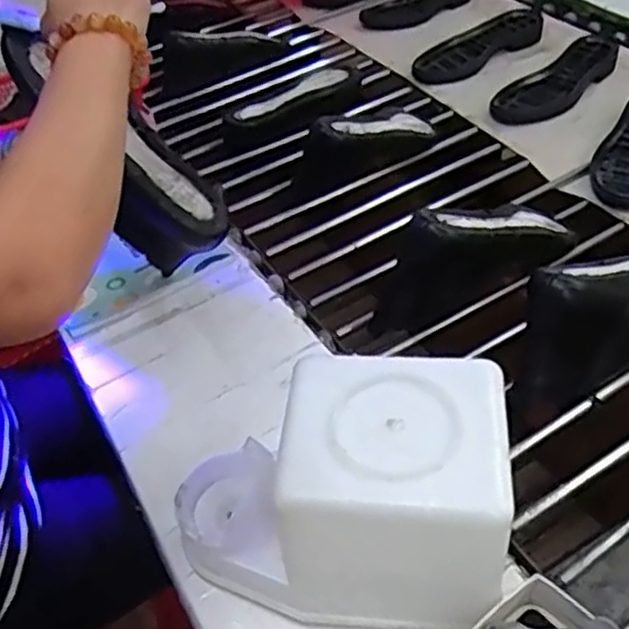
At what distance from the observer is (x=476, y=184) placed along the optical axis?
102.5cm

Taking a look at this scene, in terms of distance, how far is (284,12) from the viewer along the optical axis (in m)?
1.576

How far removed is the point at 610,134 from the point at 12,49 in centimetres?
80.9

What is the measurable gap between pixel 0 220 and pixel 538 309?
19.14 inches

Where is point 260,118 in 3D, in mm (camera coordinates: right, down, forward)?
(-84, -307, 1132)

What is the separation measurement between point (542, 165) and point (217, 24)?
882mm

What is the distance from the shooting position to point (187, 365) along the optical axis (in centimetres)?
76.3

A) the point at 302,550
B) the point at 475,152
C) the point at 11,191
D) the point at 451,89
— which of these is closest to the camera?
the point at 11,191

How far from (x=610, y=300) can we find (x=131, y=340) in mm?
500

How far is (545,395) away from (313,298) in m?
0.295

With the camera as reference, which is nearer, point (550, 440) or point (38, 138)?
point (38, 138)

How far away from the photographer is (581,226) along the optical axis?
903mm

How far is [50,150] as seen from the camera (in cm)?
46.5

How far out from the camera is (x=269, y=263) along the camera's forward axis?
3.018ft

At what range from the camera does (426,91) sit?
121.1 centimetres

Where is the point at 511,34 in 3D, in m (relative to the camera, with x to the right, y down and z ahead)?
(0.351, -0.499, 1.291)

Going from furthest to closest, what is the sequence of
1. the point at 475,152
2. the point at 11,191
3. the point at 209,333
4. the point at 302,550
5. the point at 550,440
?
the point at 475,152, the point at 209,333, the point at 550,440, the point at 302,550, the point at 11,191

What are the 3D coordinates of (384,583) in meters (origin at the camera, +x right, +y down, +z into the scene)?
(0.049, 0.190, 0.504)

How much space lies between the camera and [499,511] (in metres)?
0.437

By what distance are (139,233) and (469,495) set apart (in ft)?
1.547

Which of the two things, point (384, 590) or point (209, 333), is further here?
point (209, 333)

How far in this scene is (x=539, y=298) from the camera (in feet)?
2.273

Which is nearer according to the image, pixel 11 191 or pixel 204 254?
pixel 11 191
